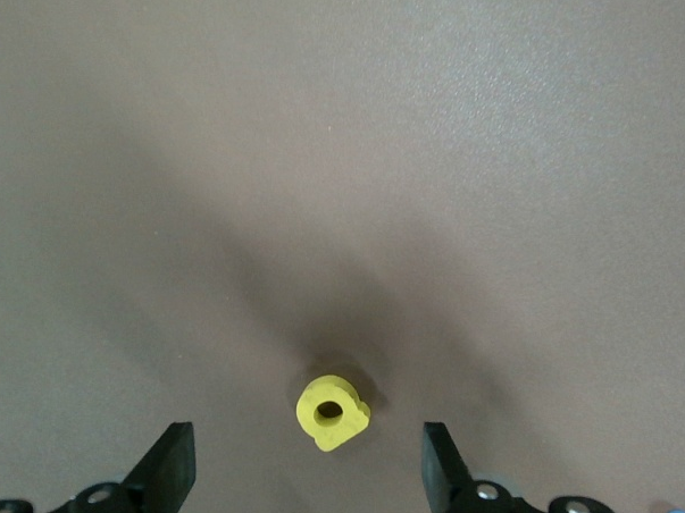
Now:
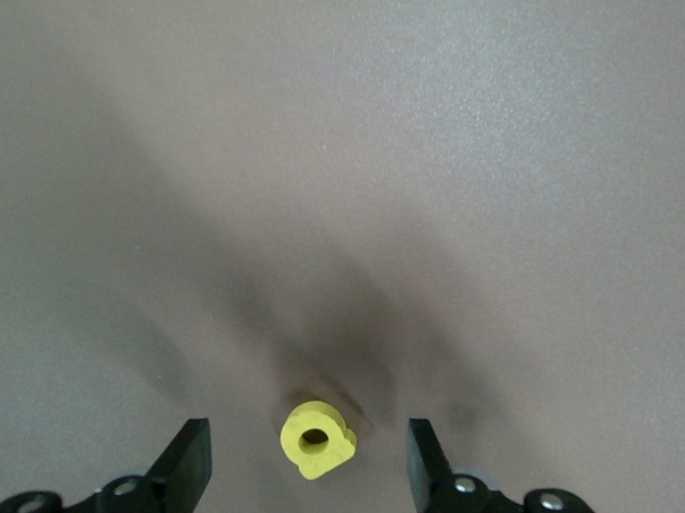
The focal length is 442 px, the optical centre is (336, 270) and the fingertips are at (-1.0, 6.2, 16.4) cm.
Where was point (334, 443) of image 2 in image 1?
[349, 415]
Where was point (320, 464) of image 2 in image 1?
[336, 436]
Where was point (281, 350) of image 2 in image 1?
[294, 326]
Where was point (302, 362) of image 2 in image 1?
[316, 339]
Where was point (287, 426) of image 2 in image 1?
[303, 399]
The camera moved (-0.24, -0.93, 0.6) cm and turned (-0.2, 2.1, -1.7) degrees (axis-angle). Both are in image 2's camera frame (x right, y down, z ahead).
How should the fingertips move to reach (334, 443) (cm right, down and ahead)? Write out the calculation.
Same point in image 1: (349, 415)
Lens distortion: small
Corrected for the turn = (349, 415) rotated by (0.2, -2.1, 1.7) degrees = (329, 413)
Disparity in y = 413 - 443 = -30 px
Pixels from centre = 413 - 270 = 143 px
Depth = (focal length * move down - pixels from centre * move ahead) / disparity = (442 * (-0.93) - 143 * 0.6) / (-30) = (-411.06 - 85.8) / (-30) = -496.86 / (-30) = 16.6 cm
Right of the camera = (x - centre x) * depth / focal length = (334 - 336) * 16.6 / 442 = -0.1 cm
Down from the camera = (y - centre y) * depth / focal length = (443 - 270) * 16.6 / 442 = 6.5 cm
Offset = (right, down, depth) - fingertips = (-0.1, 6.5, 16.6) - (-1.0, 6.2, 16.4) = (0.9, 0.3, 0.2) cm
Between the fingers? yes
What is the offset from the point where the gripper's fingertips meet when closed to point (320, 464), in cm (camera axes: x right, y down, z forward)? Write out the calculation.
Same point in image 1: (336, 436)
Lens distortion: small
Corrected for the turn = (336, 436) rotated by (0.2, -2.1, 1.7) degrees = (315, 434)
Disparity in y = 434 - 464 = -30 px
Pixels from centre = 434 - 270 = 164 px
Depth = (focal length * move down - pixels from centre * move ahead) / disparity = (442 * (-0.93) - 164 * 0.6) / (-30) = (-411.06 - 98.4) / (-30) = -509.46 / (-30) = 17.0 cm
Right of the camera = (x - centre x) * depth / focal length = (320 - 336) * 17.0 / 442 = -0.6 cm
Down from the camera = (y - centre y) * depth / focal length = (464 - 270) * 17.0 / 442 = 7.5 cm
Offset = (right, down, depth) - fingertips = (-0.6, 7.5, 17.0) - (-1.0, 6.2, 16.4) = (0.4, 1.3, 0.6) cm
Between the fingers? maybe
